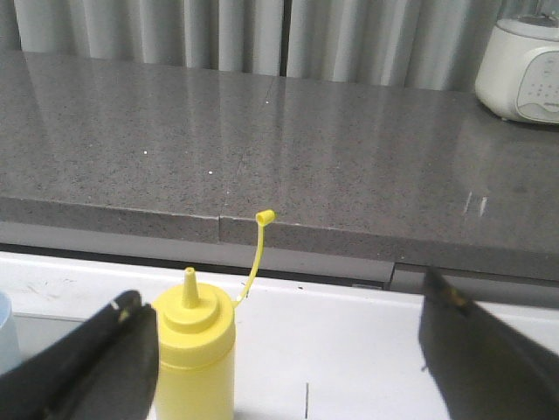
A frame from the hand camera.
depth reading for point (415, 252): 51.9 cm.
camera depth of point (344, 304): 53.9 cm.
point (389, 117) distance from lens: 86.0 cm.
lens-to-point (235, 174) distance: 61.3 cm.
point (235, 174) / point (210, 73) distance: 51.1 cm.
dist point (415, 252) to point (389, 117): 41.4 cm.
more distant: point (210, 73) or point (483, 189): Point (210, 73).
point (79, 316) camera depth: 49.7 cm.
